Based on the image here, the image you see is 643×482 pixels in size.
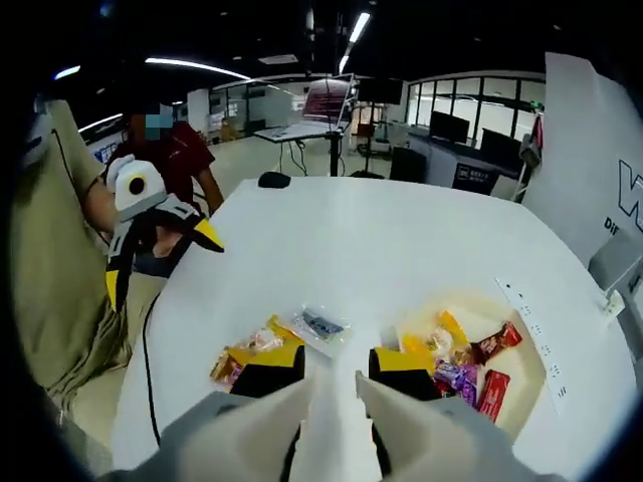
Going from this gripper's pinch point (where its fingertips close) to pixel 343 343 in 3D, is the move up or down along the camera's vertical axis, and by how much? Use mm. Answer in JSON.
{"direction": "down", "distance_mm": 44}

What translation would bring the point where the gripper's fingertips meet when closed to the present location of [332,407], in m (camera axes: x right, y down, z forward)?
(-0.013, 0.092, 0.032)

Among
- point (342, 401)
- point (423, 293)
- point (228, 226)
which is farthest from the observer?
point (228, 226)

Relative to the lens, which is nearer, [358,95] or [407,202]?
[407,202]

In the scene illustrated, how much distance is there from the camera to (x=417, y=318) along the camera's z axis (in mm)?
211

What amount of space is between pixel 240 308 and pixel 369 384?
210 millimetres

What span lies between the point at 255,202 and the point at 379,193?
0.32m

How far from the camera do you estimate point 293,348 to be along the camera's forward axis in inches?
3.65

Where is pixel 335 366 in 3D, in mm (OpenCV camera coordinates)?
(2, 119, 196)

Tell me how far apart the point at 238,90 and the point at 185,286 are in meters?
6.04

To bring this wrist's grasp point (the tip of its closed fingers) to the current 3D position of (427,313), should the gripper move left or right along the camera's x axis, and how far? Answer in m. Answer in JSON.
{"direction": "right", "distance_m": 0.096}

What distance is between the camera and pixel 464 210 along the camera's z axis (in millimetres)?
522

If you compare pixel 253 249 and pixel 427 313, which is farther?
pixel 253 249

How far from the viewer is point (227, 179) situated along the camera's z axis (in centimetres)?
275.0

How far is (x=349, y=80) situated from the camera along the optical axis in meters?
0.59

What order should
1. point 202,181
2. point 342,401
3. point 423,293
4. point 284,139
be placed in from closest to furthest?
point 342,401 < point 423,293 < point 284,139 < point 202,181

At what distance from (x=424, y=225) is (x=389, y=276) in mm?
193

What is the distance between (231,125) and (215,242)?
5876mm

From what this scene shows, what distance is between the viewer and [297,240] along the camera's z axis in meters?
0.36

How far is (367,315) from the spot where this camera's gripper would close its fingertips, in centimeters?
12.6

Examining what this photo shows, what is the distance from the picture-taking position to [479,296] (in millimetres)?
237

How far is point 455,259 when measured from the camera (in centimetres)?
34.2

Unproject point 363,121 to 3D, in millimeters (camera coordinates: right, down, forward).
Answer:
(630, -2739, 3857)

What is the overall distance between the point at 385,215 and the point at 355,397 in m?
0.37

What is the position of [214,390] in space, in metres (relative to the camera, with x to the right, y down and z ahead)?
(-0.121, 0.143, 0.156)

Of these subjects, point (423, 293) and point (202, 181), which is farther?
point (202, 181)

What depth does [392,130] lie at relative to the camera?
12.381 ft
